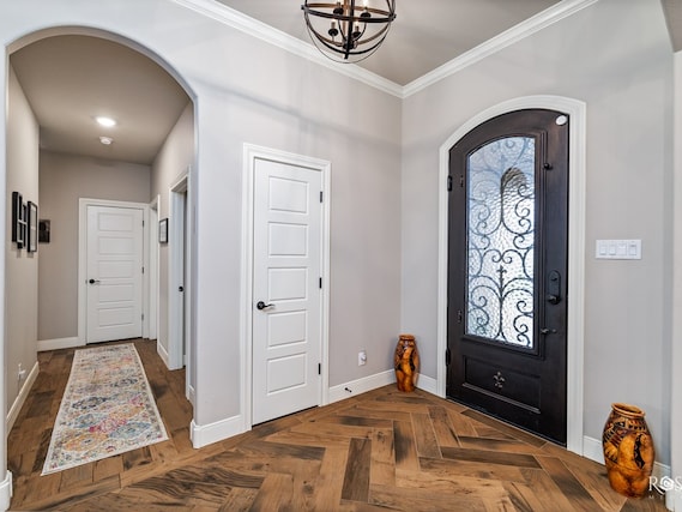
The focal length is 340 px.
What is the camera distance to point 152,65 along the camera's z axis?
2696 mm

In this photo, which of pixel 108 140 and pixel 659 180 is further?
pixel 108 140

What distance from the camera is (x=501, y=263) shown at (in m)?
2.70

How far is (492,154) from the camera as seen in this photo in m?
2.77

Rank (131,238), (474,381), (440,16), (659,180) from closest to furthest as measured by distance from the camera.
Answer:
(659,180)
(440,16)
(474,381)
(131,238)

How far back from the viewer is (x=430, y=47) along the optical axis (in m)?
2.82

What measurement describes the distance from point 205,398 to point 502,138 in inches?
114

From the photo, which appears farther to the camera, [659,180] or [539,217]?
[539,217]

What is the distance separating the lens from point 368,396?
123 inches

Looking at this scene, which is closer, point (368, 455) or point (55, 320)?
point (368, 455)

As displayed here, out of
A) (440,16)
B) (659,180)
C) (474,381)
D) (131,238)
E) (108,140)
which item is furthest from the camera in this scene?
(131,238)

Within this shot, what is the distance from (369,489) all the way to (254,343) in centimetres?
121

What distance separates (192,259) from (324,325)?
119 centimetres

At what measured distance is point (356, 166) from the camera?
3149 mm

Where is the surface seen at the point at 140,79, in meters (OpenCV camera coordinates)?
(-1.72, -1.51, 2.90)

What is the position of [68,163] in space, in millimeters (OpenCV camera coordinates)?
(-3945, -1336, 4839)

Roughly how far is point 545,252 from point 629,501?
1.43 m

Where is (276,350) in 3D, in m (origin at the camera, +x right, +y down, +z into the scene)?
(-0.51, 0.74, 2.66)

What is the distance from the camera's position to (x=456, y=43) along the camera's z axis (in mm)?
2792

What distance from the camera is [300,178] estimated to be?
9.09ft

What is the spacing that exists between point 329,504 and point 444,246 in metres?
2.15

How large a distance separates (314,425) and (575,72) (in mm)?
3065

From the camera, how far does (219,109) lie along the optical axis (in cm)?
234
